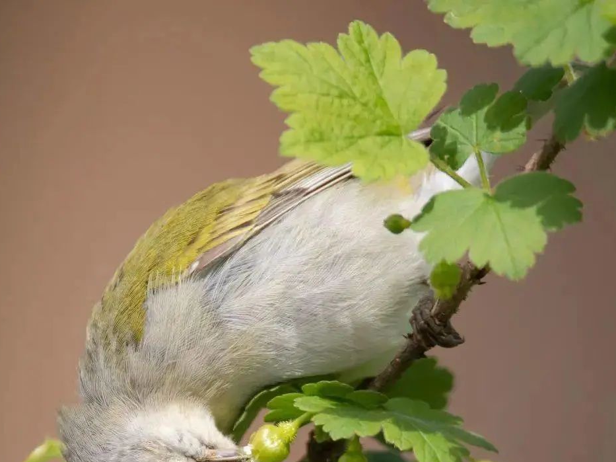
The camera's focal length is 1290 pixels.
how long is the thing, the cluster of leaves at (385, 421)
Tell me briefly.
That's around 1.5 inches.
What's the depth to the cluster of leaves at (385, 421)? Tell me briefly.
Depth: 8.3 inches.
